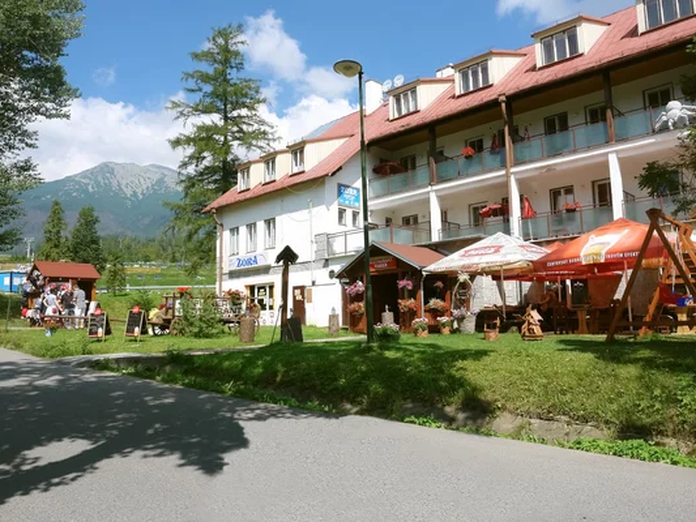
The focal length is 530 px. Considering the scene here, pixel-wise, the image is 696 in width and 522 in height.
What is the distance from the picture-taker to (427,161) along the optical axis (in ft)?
87.2

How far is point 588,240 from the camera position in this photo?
12399 millimetres

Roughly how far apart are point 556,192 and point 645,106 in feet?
14.7

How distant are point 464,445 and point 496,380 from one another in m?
1.69

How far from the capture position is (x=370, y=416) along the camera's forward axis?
693 cm

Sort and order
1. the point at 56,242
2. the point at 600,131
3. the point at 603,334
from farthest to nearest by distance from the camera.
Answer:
the point at 56,242 > the point at 600,131 > the point at 603,334

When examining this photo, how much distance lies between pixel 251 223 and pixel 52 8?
1424 cm

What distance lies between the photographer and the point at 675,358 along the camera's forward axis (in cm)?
700

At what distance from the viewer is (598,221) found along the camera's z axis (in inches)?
743

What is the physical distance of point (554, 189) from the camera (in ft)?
72.5

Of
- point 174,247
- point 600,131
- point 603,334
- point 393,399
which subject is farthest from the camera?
point 174,247

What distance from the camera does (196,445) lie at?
5275mm

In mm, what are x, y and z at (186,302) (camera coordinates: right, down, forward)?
(-5765, 1464, 18862)

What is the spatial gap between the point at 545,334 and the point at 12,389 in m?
12.2

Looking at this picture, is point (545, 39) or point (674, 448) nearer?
point (674, 448)

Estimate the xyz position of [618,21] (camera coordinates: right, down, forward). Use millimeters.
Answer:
(11646, -10326, 22622)

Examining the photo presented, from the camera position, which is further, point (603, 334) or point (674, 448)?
point (603, 334)

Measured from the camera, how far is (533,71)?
22616mm

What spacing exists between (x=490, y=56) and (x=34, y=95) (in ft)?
72.7

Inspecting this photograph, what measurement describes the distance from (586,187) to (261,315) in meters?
17.7

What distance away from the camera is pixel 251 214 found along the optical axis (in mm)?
31957

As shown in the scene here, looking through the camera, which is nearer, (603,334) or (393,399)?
(393,399)

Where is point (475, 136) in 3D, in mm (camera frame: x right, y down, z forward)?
(6006, -5854, 24716)
